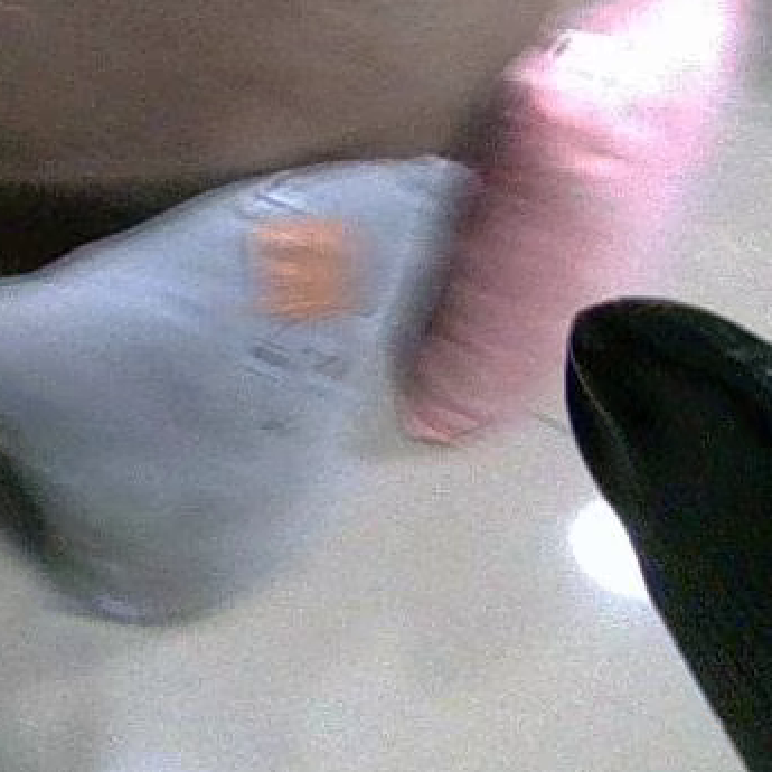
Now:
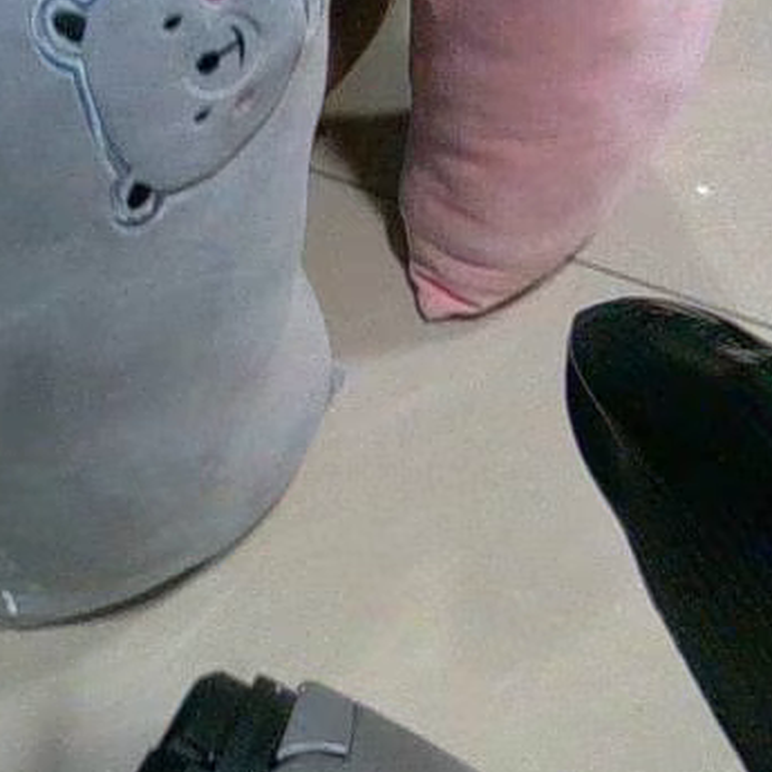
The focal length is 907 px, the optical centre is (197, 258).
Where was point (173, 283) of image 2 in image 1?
[274, 458]
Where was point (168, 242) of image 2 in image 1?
[278, 441]
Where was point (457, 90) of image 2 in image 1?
[459, 303]
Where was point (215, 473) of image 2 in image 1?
[262, 543]
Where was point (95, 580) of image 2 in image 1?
[171, 595]
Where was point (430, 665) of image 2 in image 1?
[375, 681]
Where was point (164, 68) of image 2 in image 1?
[299, 369]
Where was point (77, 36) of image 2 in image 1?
[262, 359]
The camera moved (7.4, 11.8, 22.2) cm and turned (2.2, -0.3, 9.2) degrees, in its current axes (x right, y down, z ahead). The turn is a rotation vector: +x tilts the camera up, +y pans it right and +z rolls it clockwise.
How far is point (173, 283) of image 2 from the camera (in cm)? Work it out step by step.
In image 1: (274, 458)
Lens distortion: small
Without the rotation = (274, 458) rotated by (-2.2, 0.3, -9.2) degrees = (314, 479)
Disparity in y = 479 - 283 = 196 px
Pixels from centre = 479 - 258 = 221 px
Depth = (focal length × move down - pixels from centre × move ahead) / disparity = (907 × 11.8 - 221 × 22.2) / 196 = (10702.6 - 4906.2) / 196 = 5796.4 / 196 = 29.6 cm
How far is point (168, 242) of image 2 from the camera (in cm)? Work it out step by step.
In image 1: (278, 441)
Lens distortion: small
Without the rotation = (278, 441) rotated by (-2.2, 0.3, -9.2) degrees = (315, 462)
Disparity in y = 462 - 242 = 220 px
Pixels from centre = 462 - 258 = 204 px
Depth = (focal length × move down - pixels from centre × move ahead) / disparity = (907 × 11.8 - 204 × 22.2) / 220 = (10702.6 - 4528.8) / 220 = 6173.8 / 220 = 28.1 cm
